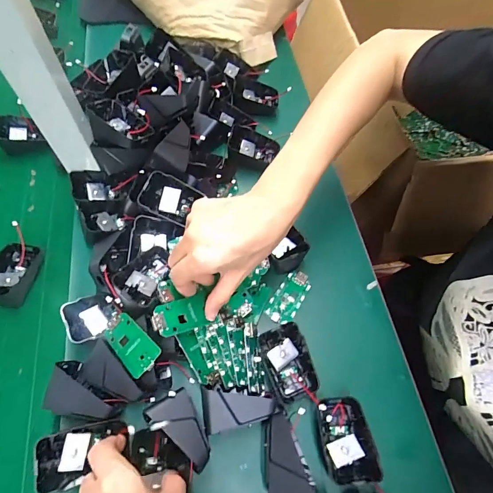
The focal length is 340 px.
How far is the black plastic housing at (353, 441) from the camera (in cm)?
30.4
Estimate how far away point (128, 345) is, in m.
0.313
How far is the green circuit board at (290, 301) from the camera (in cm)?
38.3
